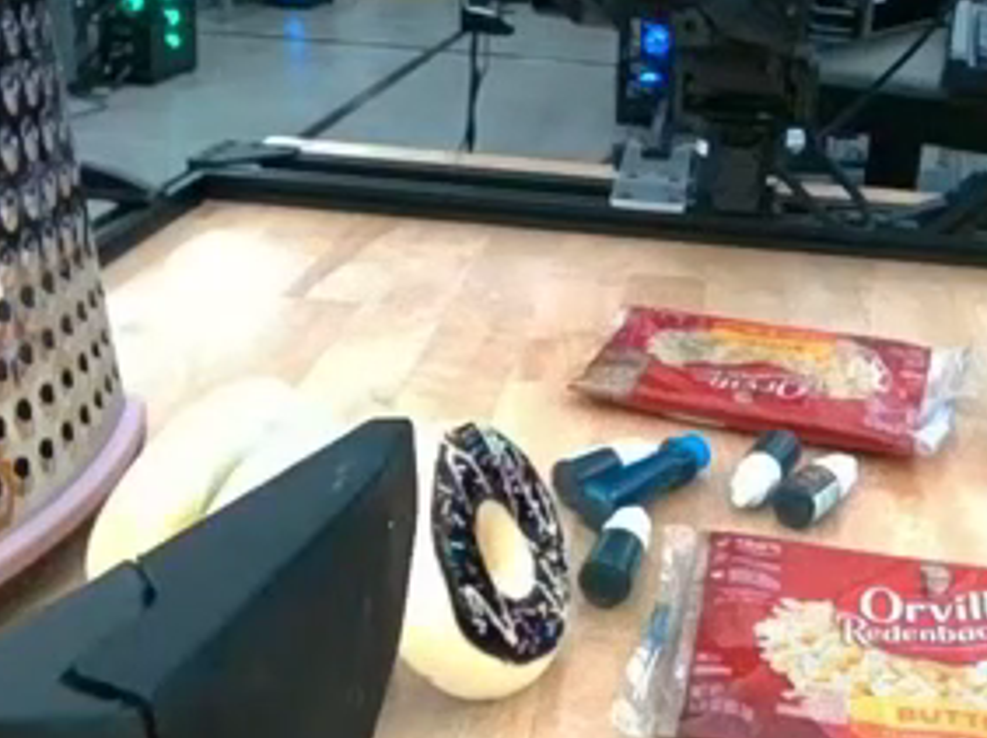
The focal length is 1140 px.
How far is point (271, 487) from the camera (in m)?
0.09
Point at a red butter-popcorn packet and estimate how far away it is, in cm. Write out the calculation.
Pixel: (859, 389)
Edge pixels: (596, 356), (950, 406)
Apparent span = √((950 − 596)² + (406 − 356)²) = 358 px
Physical span ≈ 17.1 cm
Depth = focal length × physical span / apparent span = 1140 × 17.1 / 358 = 54.5 cm
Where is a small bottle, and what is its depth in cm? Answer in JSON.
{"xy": [771, 459], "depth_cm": 45.8}
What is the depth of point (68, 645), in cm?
6.4
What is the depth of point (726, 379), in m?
0.53
